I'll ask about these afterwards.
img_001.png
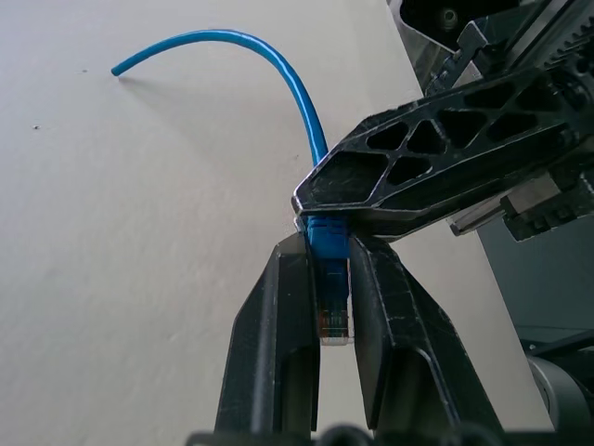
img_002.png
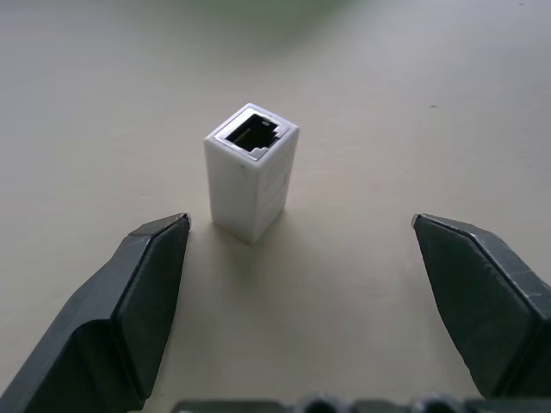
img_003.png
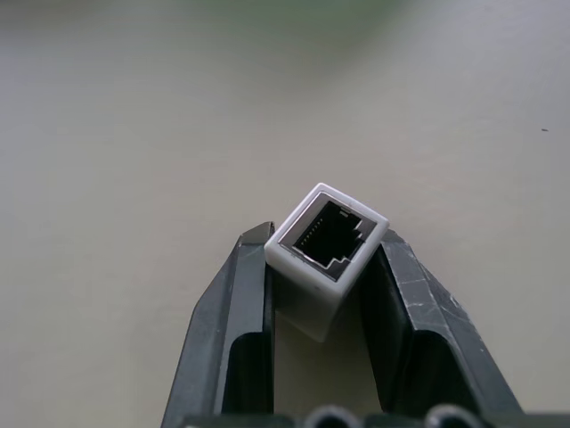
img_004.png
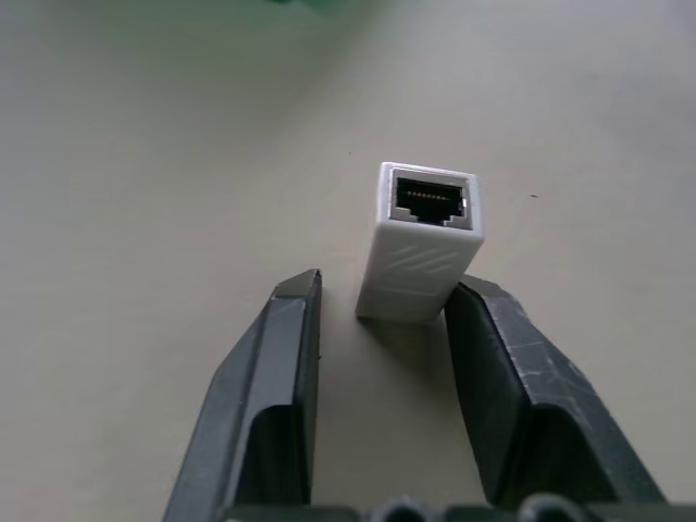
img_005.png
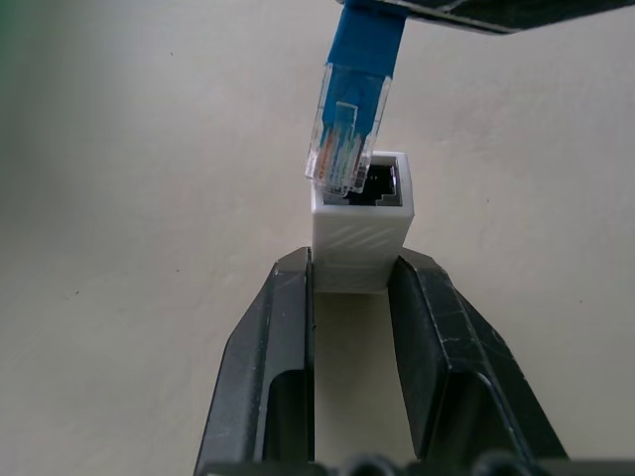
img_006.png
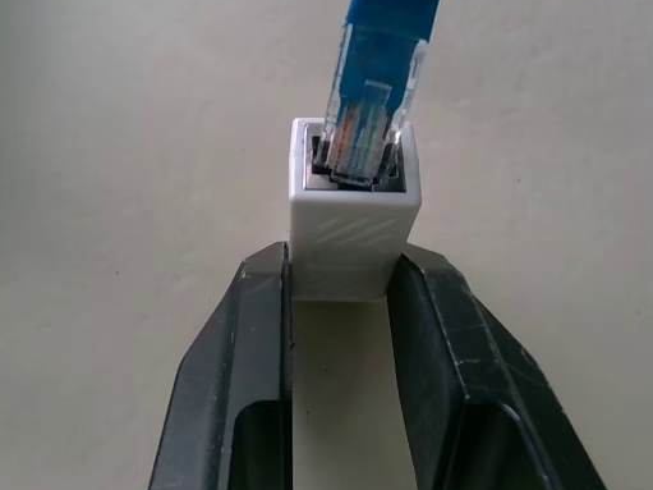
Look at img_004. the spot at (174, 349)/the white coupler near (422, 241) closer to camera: The white coupler near (422, 241)
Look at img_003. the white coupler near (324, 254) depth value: 7.4 centimetres
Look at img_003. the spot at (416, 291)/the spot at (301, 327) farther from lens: The spot at (301, 327)
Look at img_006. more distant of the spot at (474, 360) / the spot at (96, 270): The spot at (96, 270)
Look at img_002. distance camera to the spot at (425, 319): 9.3 centimetres
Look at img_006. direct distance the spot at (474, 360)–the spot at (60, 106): 11.0 centimetres
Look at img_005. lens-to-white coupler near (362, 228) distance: 7.9 centimetres
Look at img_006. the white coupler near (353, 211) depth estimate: 7.8 centimetres
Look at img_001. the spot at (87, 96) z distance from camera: 21.0 centimetres
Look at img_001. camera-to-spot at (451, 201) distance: 9.0 centimetres
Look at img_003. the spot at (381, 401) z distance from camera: 7.3 centimetres
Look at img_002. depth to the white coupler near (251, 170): 8.8 centimetres
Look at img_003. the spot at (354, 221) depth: 7.6 centimetres
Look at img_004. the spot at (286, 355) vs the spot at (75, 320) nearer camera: The spot at (286, 355)
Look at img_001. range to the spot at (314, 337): 6.1 centimetres
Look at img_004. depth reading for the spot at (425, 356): 10.3 centimetres
